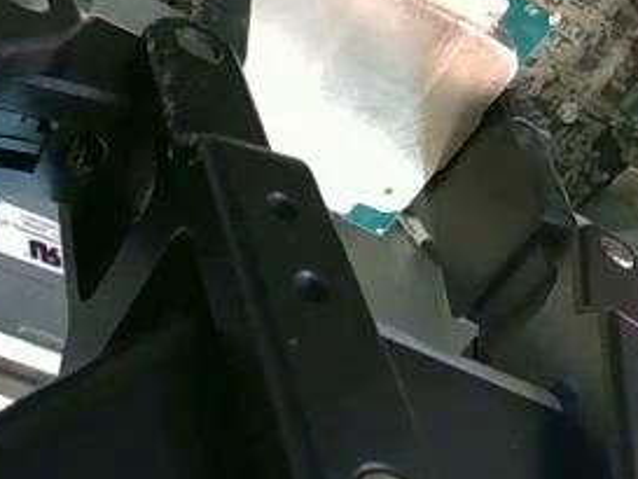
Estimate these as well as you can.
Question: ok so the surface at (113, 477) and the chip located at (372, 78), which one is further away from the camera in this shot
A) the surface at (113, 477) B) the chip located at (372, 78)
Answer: B

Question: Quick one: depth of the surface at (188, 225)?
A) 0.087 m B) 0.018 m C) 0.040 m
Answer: A

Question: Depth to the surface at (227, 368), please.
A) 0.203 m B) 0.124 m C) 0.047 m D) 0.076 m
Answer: D

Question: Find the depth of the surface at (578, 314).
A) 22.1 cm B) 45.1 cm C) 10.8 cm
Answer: C

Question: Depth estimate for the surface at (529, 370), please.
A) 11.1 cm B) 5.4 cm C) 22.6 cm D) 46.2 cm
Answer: A

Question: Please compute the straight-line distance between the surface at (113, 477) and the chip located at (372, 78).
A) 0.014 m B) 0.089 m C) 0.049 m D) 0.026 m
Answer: B

